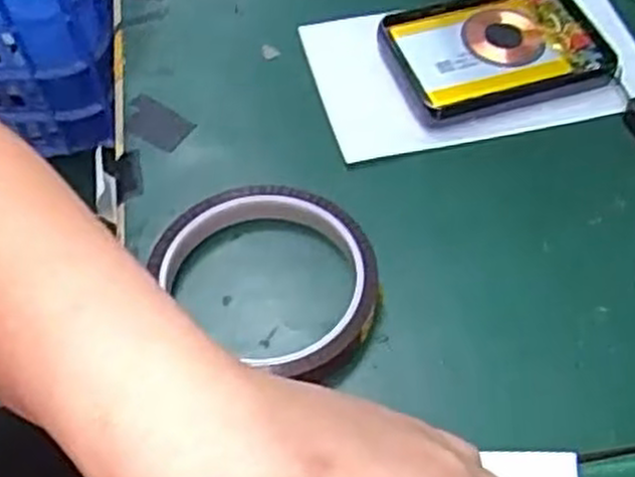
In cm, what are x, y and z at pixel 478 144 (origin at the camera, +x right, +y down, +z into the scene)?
(7.7, -4.5, 37.8)

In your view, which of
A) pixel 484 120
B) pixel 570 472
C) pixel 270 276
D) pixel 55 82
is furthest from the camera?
pixel 55 82

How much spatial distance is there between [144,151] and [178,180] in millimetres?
24

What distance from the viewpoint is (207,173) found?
376 millimetres

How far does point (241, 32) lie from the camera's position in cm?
42.6

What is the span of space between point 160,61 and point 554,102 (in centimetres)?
20.1

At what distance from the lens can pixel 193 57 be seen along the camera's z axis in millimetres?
416

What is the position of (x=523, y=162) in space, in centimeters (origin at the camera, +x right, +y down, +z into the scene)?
(9.8, -3.6, 37.1)

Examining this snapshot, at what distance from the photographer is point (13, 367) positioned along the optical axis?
0.750ft

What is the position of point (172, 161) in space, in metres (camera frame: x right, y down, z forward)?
(-0.069, -0.036, 0.380)

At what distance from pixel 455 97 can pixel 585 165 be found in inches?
2.73

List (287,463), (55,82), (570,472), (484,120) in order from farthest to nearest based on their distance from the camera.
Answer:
1. (55,82)
2. (484,120)
3. (570,472)
4. (287,463)

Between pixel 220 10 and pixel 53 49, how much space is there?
19.2cm

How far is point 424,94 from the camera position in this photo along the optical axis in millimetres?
378

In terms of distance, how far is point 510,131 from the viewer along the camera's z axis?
38.3 centimetres

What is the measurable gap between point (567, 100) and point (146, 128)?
20.8 cm

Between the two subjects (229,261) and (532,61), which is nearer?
(229,261)

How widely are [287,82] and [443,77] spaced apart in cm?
7.9

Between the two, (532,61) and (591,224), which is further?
(532,61)

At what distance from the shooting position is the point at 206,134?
1.275 feet

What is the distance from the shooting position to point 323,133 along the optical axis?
0.38 m

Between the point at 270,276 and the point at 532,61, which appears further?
the point at 532,61

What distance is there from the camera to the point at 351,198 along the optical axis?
0.36 meters
